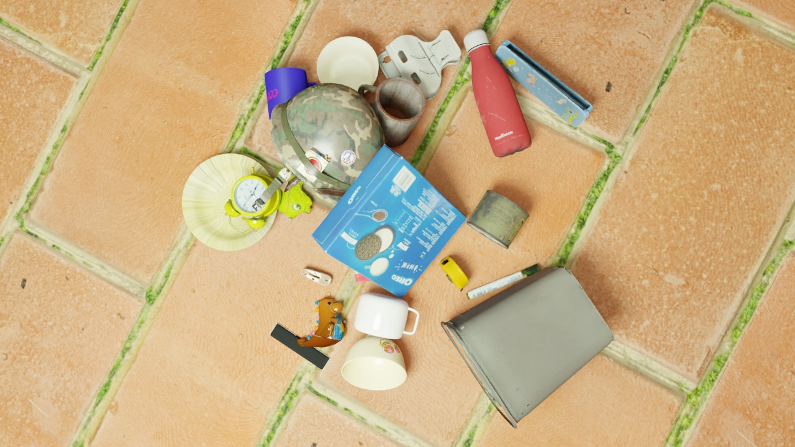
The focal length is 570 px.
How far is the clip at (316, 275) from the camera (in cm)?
108.9
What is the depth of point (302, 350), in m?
1.090
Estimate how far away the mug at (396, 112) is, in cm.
103.7
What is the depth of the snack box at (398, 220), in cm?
99.1
